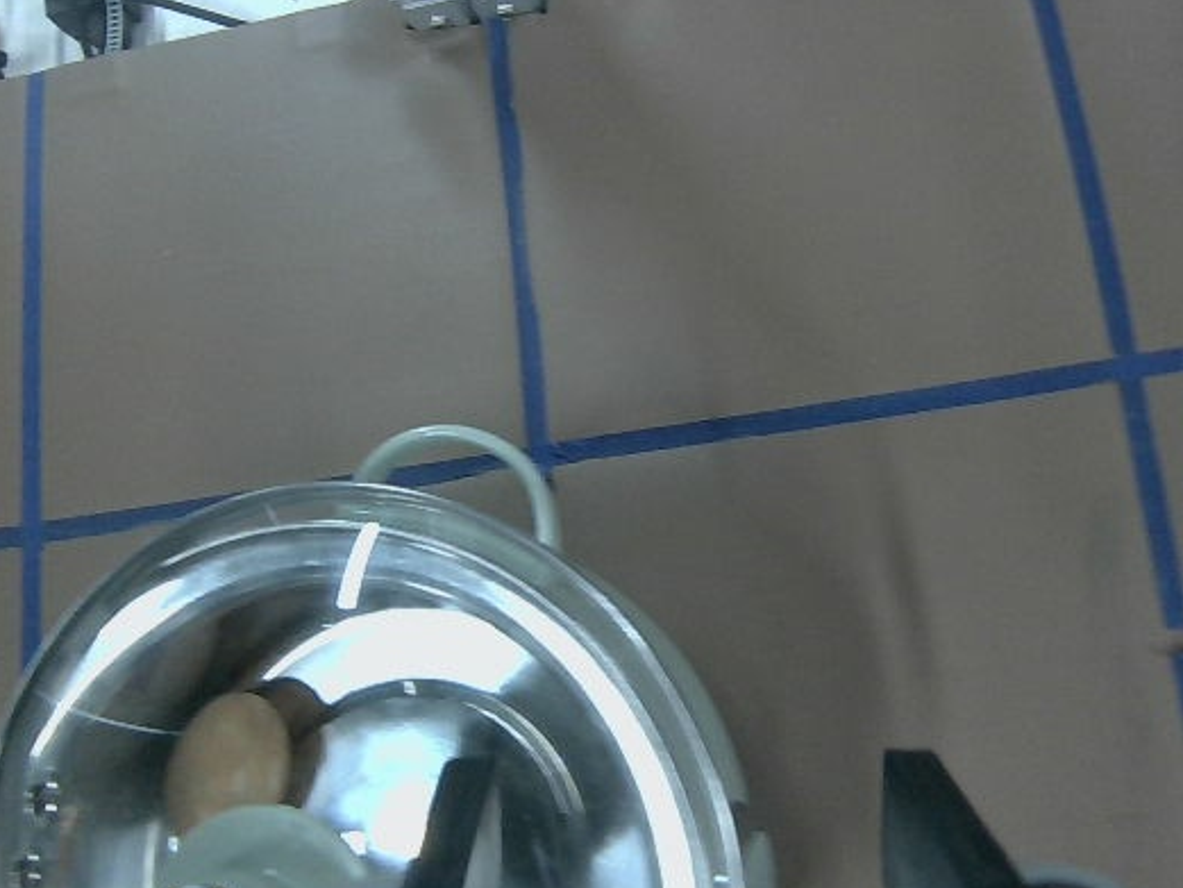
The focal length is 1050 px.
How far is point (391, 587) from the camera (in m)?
0.343
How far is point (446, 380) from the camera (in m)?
0.462
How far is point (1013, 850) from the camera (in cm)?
39.2
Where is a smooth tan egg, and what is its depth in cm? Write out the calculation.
Position in the image: (232, 750)
Endpoints: (167, 774), (288, 737)
Size in pixels = √((288 - 167)² + (774 - 737)²) = 127 px
Actual size ≈ 4.3 cm
Depth = focal length · actual size / size in pixels = 1050 · 4.3 / 127 = 35.6 cm
